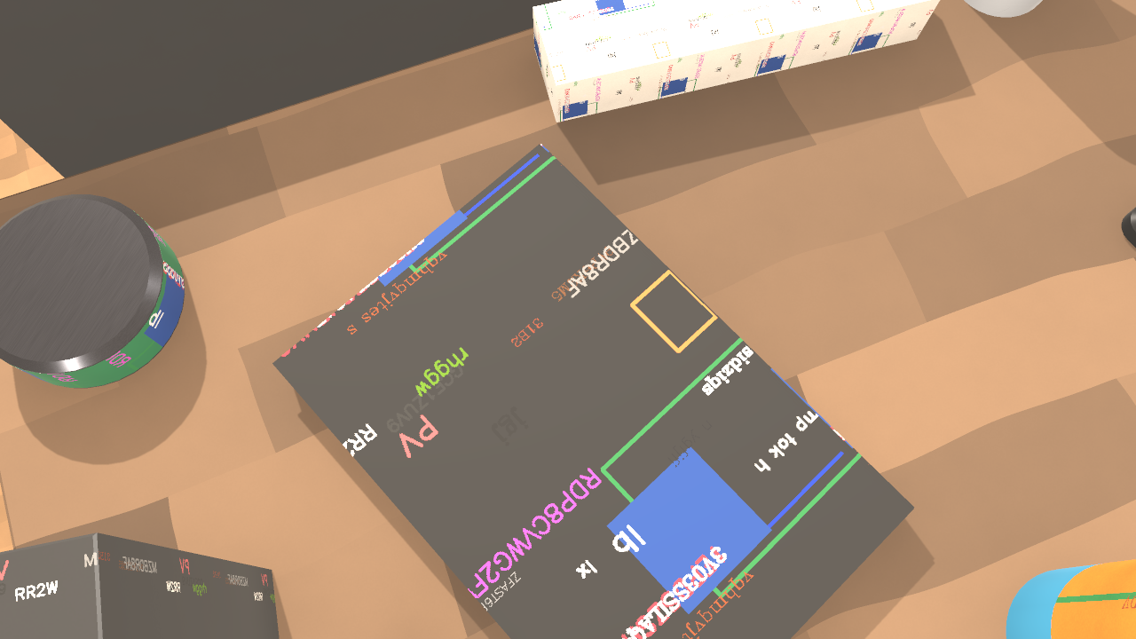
What's the as-the-crow-flies distance from the can at <85, 291> to the book at <588, 429>? Give it in cm. 22.9cm
Now find how far the surface at <13, 327> is from the surface at <7, 306>. Give it in cm. 1.1cm
How far back is the can at <85, 291> relative to the surface at <1108, 633>, as seen by the camera? Give it in cm. 8.5cm
